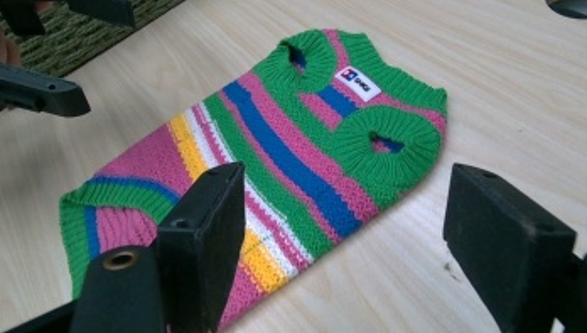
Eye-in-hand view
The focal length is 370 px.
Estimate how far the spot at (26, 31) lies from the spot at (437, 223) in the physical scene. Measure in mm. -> Approx. 294 millimetres.
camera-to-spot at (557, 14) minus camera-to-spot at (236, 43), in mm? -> Approx. -83 millimetres.
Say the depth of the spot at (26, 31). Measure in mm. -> Approx. 253 millimetres.
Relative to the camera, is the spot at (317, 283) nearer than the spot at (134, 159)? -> Yes.
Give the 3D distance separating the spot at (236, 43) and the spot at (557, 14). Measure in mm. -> Approx. 257 millimetres.
